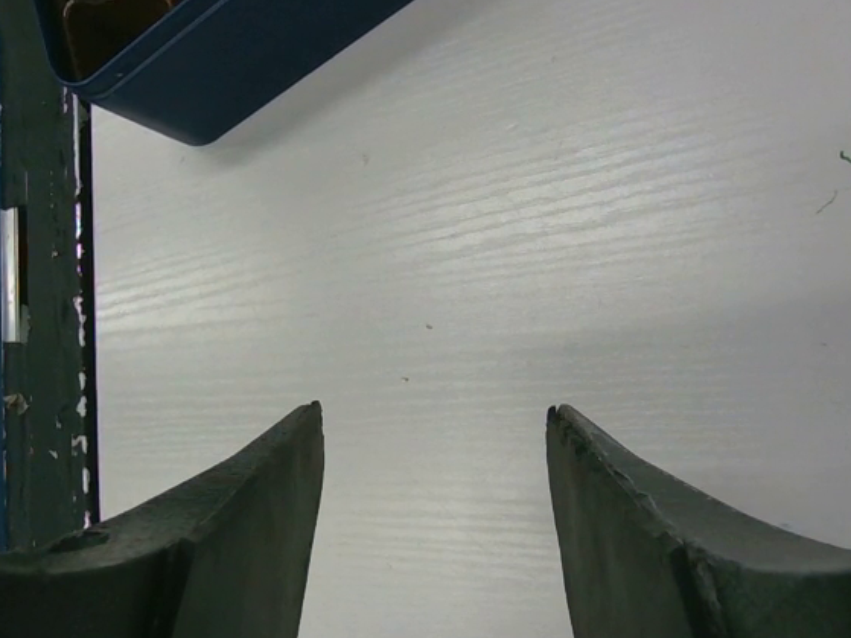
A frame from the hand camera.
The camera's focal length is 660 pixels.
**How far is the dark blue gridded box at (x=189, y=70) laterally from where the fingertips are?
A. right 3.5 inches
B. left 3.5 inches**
B

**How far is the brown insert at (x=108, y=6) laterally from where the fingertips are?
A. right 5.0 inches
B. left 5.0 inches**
B

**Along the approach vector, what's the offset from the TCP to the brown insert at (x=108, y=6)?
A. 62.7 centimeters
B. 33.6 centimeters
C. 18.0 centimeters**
C

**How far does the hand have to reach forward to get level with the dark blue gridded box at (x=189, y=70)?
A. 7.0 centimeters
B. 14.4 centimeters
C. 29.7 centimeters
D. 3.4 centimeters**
B

